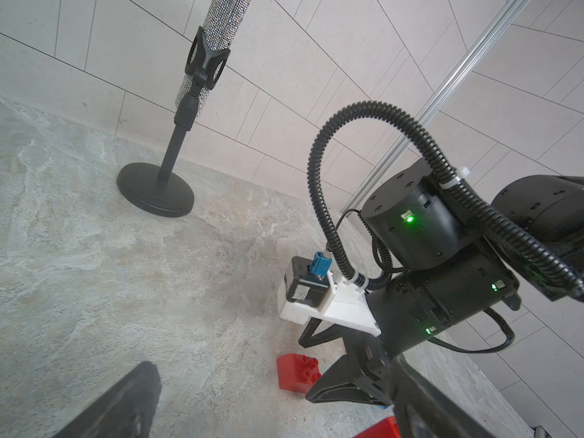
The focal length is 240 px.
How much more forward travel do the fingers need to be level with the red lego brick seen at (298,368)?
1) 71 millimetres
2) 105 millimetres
2
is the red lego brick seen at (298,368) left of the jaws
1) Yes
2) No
2
